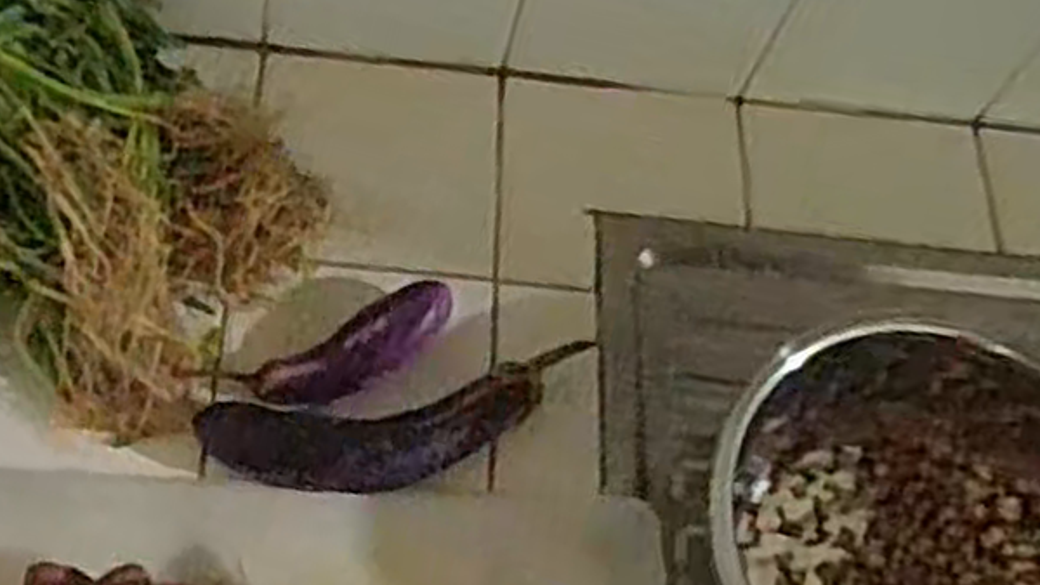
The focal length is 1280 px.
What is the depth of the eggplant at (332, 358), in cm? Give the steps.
Edges: (253, 399), (454, 295)
Physical size ≈ 12.3 cm
Size in pixels = √((454 - 253)² + (399 - 295)²) = 226 px
Depth = focal length · physical size / size in pixels = 1280 · 12.3 / 226 = 69.7 cm
